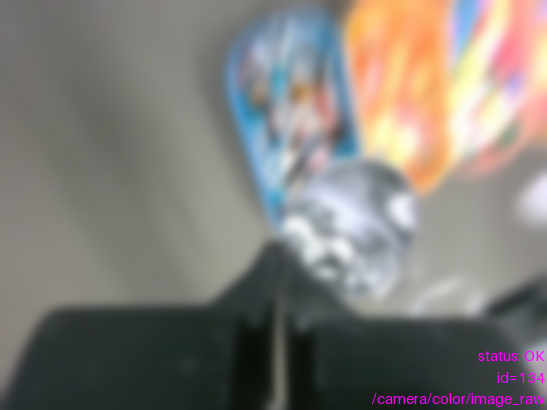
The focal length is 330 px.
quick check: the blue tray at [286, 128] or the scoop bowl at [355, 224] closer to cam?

The scoop bowl, by the look of it.

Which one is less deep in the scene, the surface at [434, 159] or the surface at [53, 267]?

The surface at [53, 267], I think.

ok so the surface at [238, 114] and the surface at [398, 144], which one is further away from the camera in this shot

The surface at [398, 144] is farther.

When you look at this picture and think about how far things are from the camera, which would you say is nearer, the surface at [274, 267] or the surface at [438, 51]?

The surface at [274, 267], it seems.

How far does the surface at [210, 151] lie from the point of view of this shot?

The surface at [210, 151] sits about 31.7 cm away.

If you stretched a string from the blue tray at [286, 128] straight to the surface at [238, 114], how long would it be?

5.2 cm

